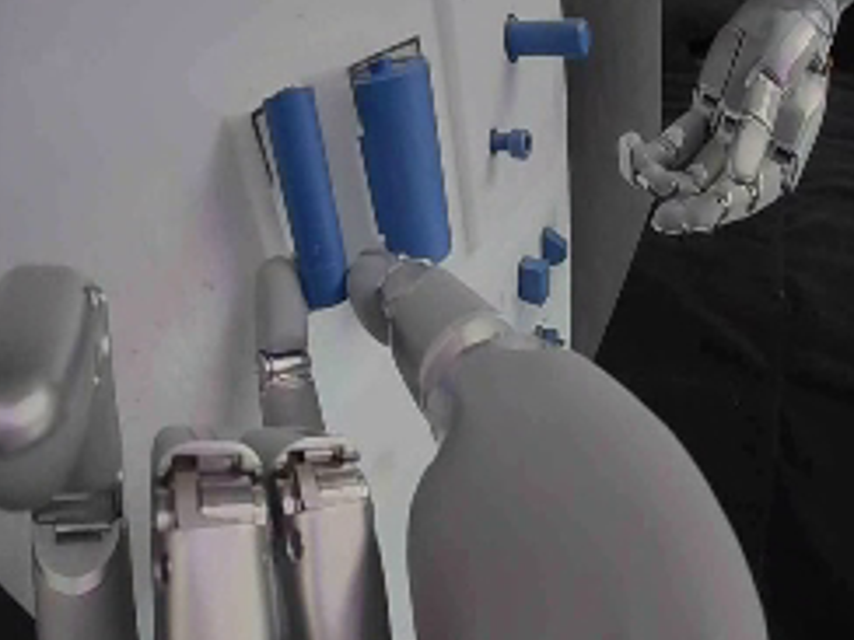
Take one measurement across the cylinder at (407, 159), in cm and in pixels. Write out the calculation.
Real size ≈ 2.5 cm
Edge pixels: (367, 165), (440, 155)
Apparent size = √((440 - 367)² + (165 - 155)²) = 74 px
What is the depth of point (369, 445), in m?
0.210
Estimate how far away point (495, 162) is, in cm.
24.4
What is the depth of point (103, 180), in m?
0.106
